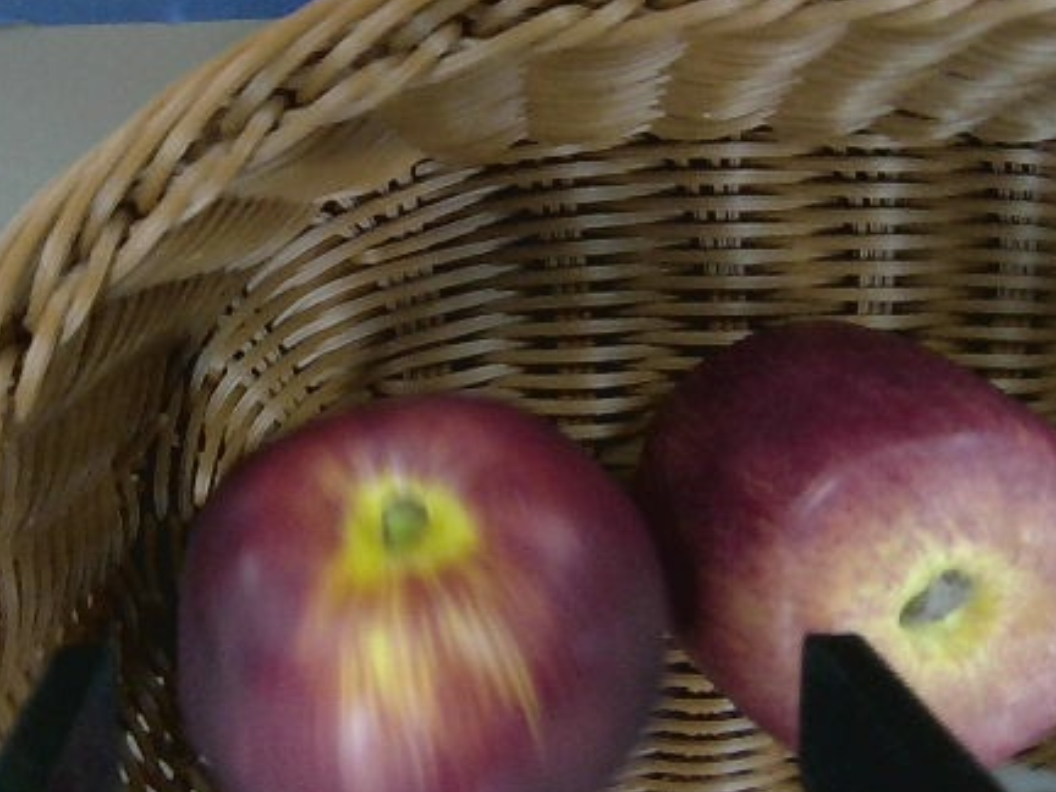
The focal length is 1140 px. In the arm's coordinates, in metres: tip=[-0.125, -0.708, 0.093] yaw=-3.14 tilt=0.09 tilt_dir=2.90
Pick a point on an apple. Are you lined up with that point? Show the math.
Apple: at (424, 587)
Going straight down, the gripper lands at: (446, 654)
Offset right in the image ~ -0.003 m
Offset up in the image ~ 0.008 m
Image right, in the arm's axes = (cos(yaw), sin(yaw)) = (cos(-3.14), sin(-3.14)) = (-1.000, -0.002)
Image up, in the arm's axes = (-sin(yaw), cos(yaw)) = (0.002, -1.000)
Move = offset right * image right + offset up * image up = -0.003 * (-1.000, -0.002) + 0.008 * (0.002, -1.000) = (0.003, -0.008) m
New position = tip + move = (-0.125, -0.708) + (0.003, -0.008) = (-0.122, -0.716) m
Length of the move = sqrt(0.003**2 + (-0.008)**2) = 0.009 m
Lined up (within 0.02 m)? 0.009 < 0.02, so yes
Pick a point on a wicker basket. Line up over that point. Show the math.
Wicker basket: at (526, 169)
Going straight down, the gripper lands at: (446, 654)
Offset right in the image ~ 0.027 m
Offset up in the image ~ 0.065 m
Image right, in the arm's axes = (cos(yaw), sin(yaw)) = (cos(-3.14), sin(-3.14)) = (-1.000, -0.002)
Image up, in the arm's axes = (-sin(yaw), cos(yaw)) = (0.002, -1.000)
Move = offset right * image right + offset up * image up = 0.027 * (-1.000, -0.002) + 0.065 * (0.002, -1.000) = (-0.027, -0.065) m
New position = tip + move = (-0.125, -0.708) + (-0.027, -0.065) = (-0.152, -0.773) m
Length of the move = sqrt((-0.027)**2 + (-0.065)**2) = 0.070 m
Lined up before the move (within 0.02 m)? 0.070 >= 0.02, so no
